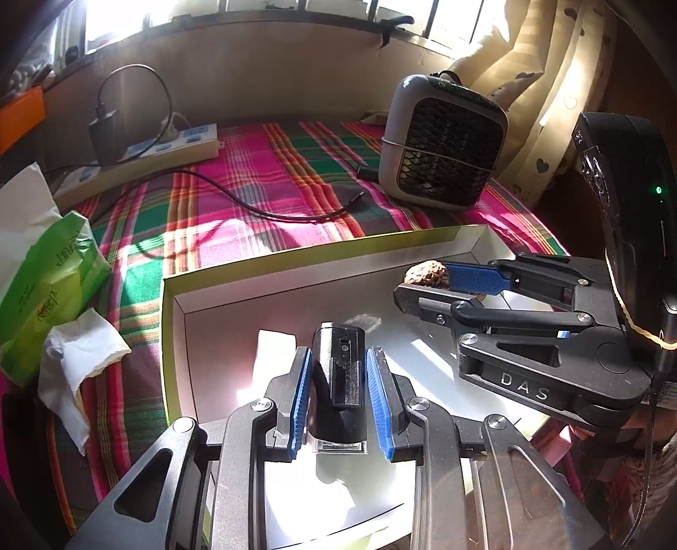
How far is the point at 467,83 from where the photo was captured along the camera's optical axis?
367 millimetres

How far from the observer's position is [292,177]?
0.253 meters

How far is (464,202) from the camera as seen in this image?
0.236 meters

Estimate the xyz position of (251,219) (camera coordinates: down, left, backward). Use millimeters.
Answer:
(-56, 70, -202)

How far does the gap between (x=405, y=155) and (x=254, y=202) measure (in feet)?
0.466

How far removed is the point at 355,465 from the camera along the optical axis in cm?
10.7

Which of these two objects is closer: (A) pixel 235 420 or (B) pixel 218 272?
(A) pixel 235 420

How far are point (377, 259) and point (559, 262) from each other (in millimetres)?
126

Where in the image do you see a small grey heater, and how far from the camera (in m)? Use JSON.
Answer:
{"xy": [440, 139], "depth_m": 0.190}

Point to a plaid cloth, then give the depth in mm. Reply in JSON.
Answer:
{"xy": [275, 185], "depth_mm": 239}

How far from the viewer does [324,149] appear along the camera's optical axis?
1.032 feet

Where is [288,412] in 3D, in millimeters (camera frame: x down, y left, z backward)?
(40, 16, -76)

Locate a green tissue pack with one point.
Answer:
(47, 270)

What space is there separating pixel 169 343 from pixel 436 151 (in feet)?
0.800

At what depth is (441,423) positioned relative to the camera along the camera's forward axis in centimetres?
6.7

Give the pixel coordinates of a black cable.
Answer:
(253, 208)

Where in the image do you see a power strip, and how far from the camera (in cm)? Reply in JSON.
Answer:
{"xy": [140, 156], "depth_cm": 22.0}

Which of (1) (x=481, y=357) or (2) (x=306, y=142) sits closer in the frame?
(1) (x=481, y=357)

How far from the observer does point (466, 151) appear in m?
0.195

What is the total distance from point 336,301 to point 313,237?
60mm

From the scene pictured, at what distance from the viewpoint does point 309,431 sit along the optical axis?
0.347ft
